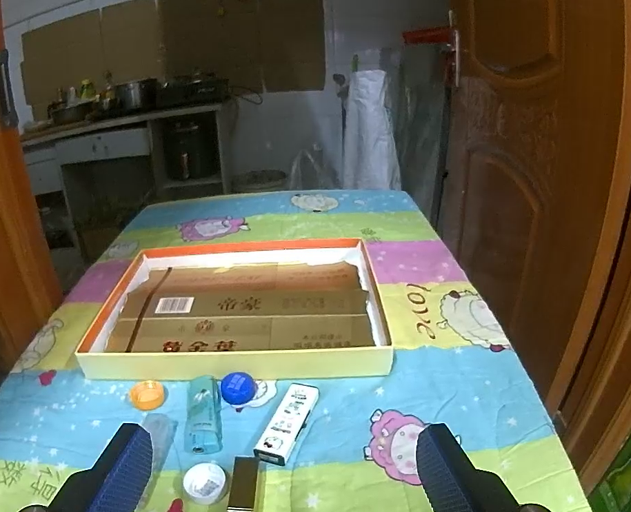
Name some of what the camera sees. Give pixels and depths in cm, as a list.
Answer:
- shallow open box (227,364): 36.2 cm
- gold lighter (245,497): 24.4 cm
- white cap (204,483): 25.9 cm
- white lighter (287,421): 31.4 cm
- kitchen counter (130,120): 175.1 cm
- orange cap (147,393): 34.3 cm

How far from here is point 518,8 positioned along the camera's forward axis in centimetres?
72.9

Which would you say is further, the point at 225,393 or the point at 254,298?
the point at 254,298

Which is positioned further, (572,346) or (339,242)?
(572,346)

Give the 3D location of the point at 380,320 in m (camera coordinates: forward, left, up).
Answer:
(0.422, -0.065, -0.063)

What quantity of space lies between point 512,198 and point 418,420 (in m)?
0.736

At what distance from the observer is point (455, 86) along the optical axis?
1227 millimetres

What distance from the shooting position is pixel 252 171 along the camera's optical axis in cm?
236.8

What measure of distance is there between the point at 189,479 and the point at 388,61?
7.875 ft

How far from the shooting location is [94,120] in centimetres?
175.5

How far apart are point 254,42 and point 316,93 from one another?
17.85 inches

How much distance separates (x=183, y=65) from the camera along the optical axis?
2.147 m

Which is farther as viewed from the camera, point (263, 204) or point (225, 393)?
point (263, 204)

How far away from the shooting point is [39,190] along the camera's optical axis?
6.068ft

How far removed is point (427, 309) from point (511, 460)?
0.216 metres

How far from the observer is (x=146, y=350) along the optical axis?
408 millimetres

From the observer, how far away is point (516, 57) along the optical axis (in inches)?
31.28

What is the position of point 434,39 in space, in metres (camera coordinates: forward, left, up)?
(1.548, -0.491, 0.902)
